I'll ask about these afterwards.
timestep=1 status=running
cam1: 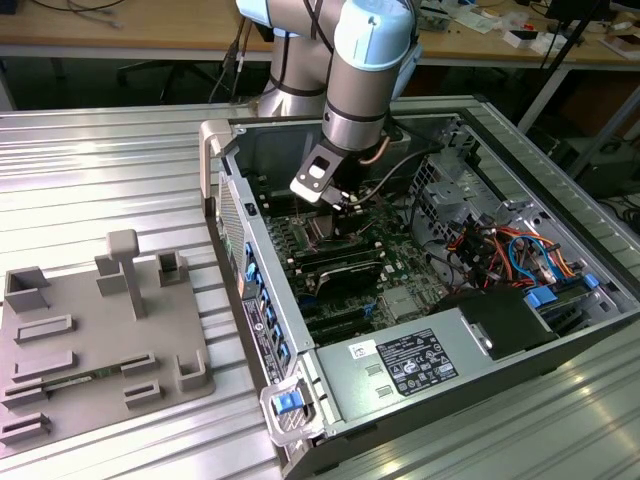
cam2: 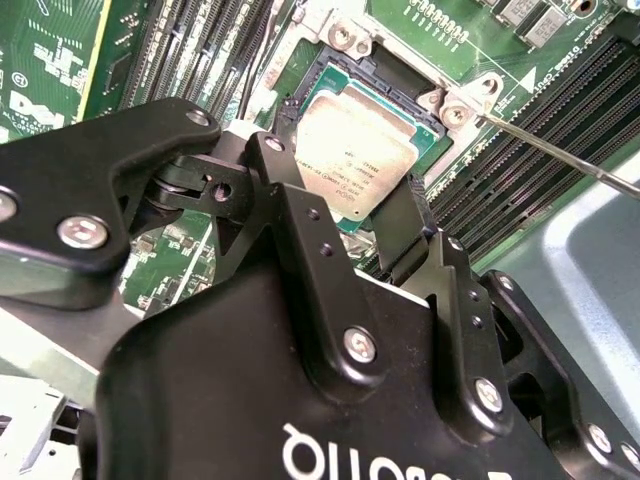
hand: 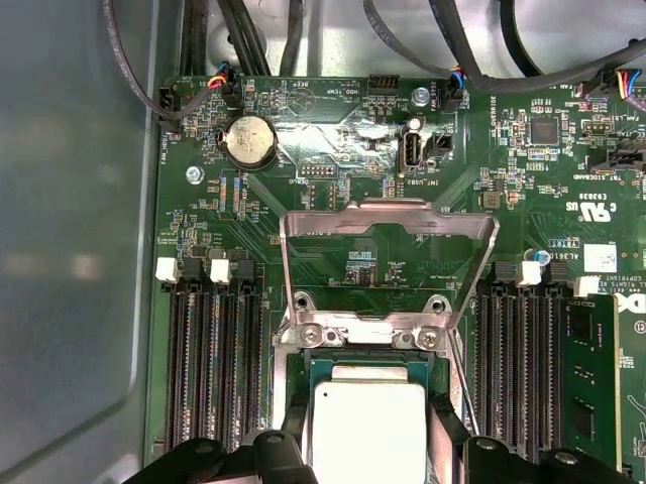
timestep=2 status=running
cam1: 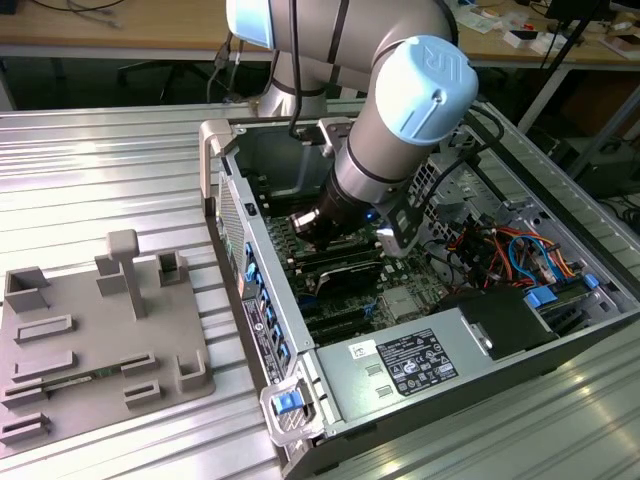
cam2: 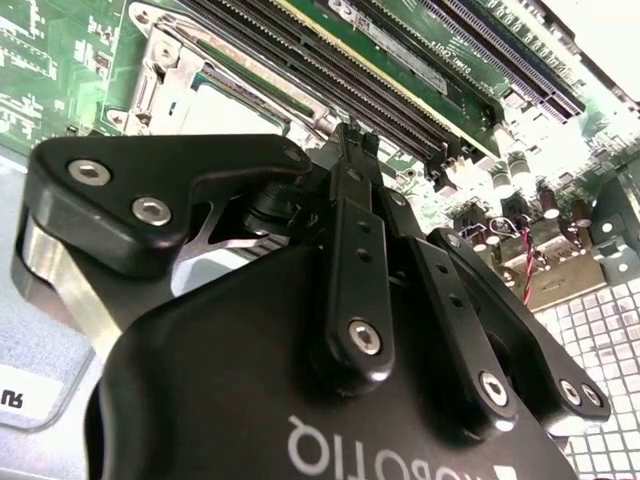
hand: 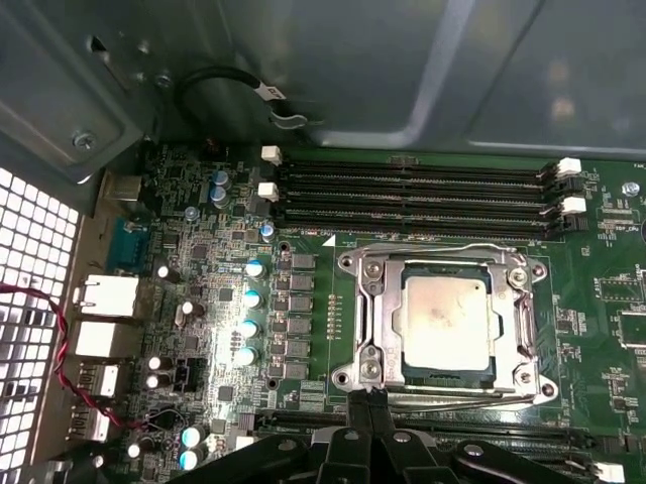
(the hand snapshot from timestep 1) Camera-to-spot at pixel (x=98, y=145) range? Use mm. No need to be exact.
131 mm

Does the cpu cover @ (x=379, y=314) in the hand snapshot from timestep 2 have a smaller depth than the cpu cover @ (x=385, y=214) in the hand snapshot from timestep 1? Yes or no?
No

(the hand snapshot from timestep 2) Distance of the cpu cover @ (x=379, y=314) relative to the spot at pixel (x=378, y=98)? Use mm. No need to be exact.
100 mm

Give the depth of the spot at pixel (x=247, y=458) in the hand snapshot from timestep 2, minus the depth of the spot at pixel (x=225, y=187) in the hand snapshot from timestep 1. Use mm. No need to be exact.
-74 mm

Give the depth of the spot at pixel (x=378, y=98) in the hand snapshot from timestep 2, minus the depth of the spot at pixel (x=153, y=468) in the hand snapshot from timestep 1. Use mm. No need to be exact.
89 mm

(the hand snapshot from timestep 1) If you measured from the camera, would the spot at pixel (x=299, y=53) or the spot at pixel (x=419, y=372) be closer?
The spot at pixel (x=419, y=372)

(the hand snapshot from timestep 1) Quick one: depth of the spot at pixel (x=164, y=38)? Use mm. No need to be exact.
172 mm

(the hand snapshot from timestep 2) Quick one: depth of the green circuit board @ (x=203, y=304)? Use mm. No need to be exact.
197 mm

